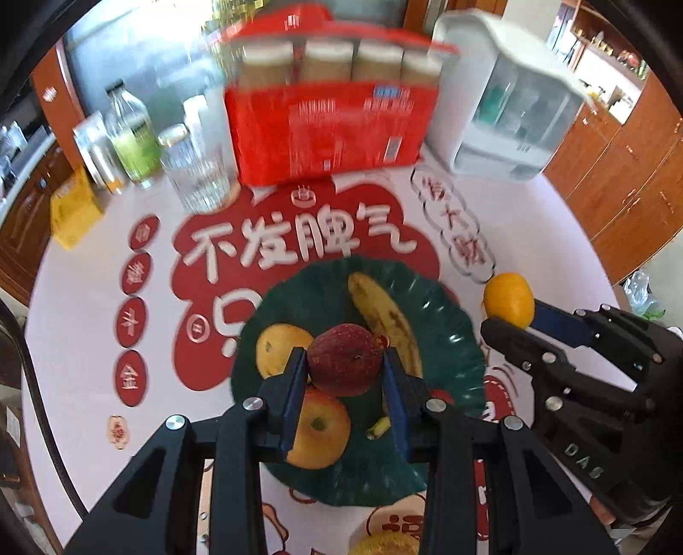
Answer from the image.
The camera is separated from the spot at (213, 255) by 28.3 cm.
Between the spot at (329, 176) and the spot at (352, 319), the greater distance from the camera belongs to the spot at (329, 176).
Of the two, the spot at (478, 364) and the spot at (445, 95), the one nearest the camera is the spot at (478, 364).
The z-distance from the camera to the spot at (377, 118) is 27.8 cm.
In the real scene, the spot at (213, 255) and the spot at (488, 454) are separated by 31.0 cm, point to point.
The depth of the spot at (488, 454) is 5.9 cm.
The spot at (478, 364) lies at a distance from the spot at (377, 118) of about 30.8 cm.
